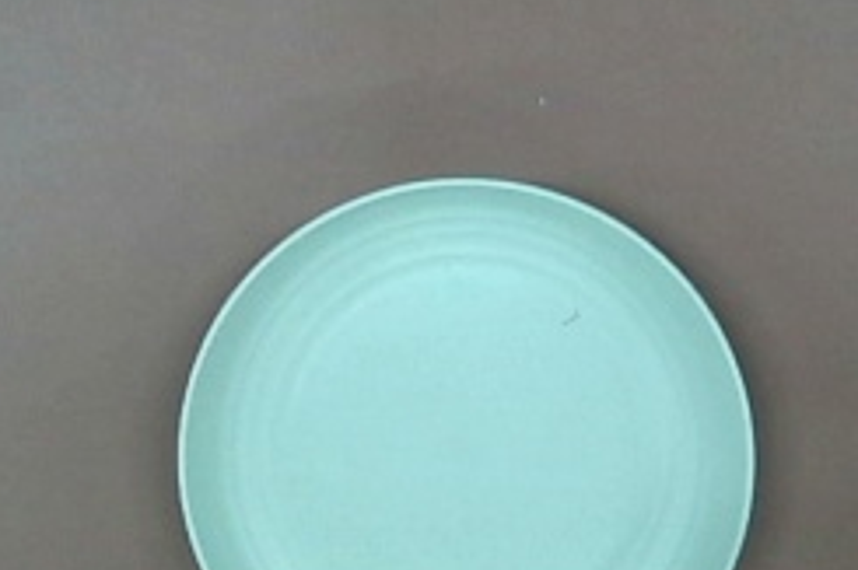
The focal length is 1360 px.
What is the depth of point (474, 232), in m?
0.547
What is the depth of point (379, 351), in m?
0.553
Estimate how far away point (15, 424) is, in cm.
56.8
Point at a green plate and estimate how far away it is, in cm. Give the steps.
Position in the image: (474, 456)
Edge pixels: (180, 459), (751, 459)
Apparent span = 751 - 180 = 571 px
Physical span ~ 23.0 cm
Distance = focal length * physical span / apparent span = 1360 * 23.0 / 571 = 54.8 cm
